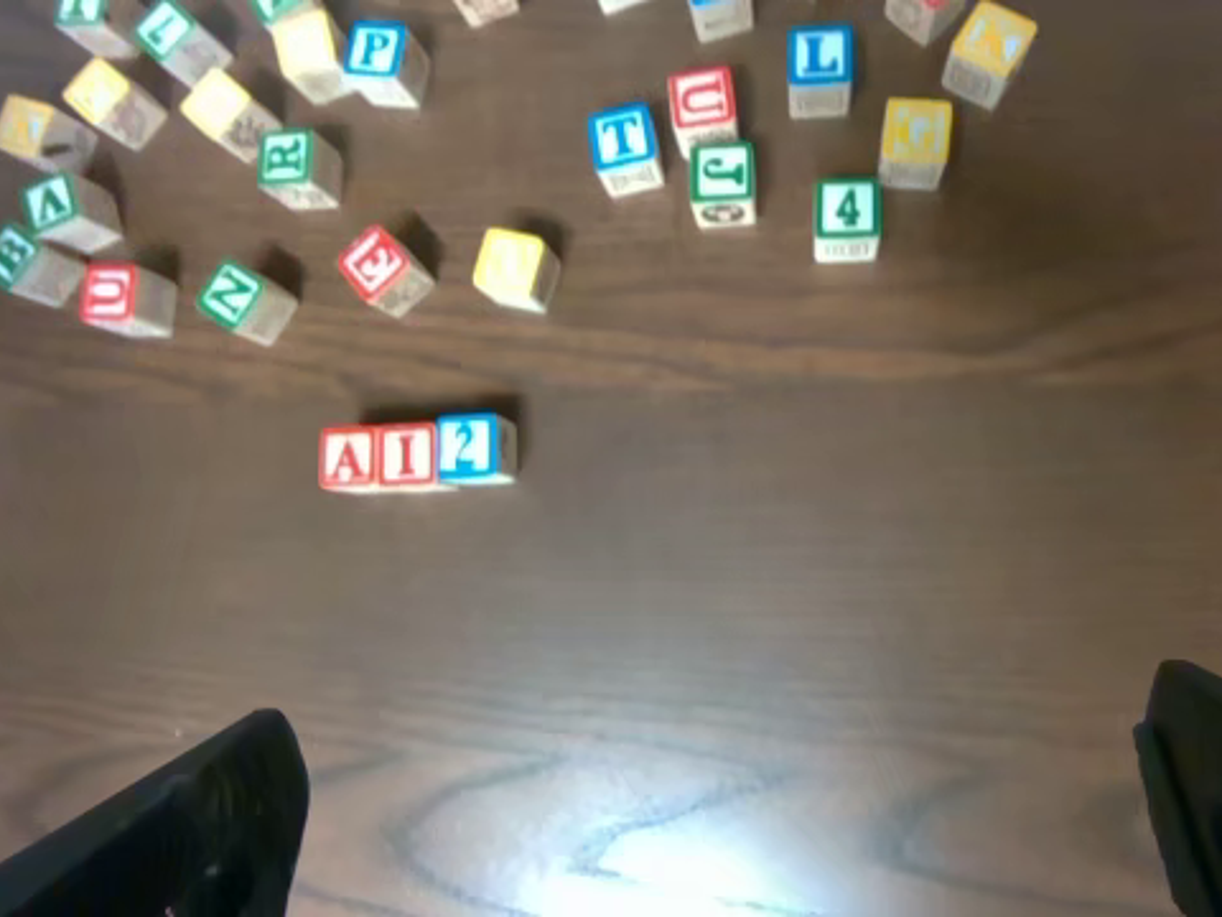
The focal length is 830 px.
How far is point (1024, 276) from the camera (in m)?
0.398
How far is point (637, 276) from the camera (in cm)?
42.3
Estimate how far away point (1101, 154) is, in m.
0.401
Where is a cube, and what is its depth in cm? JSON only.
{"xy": [250, 306], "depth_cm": 41.6}
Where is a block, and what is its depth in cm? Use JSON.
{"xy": [991, 47], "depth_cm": 38.3}
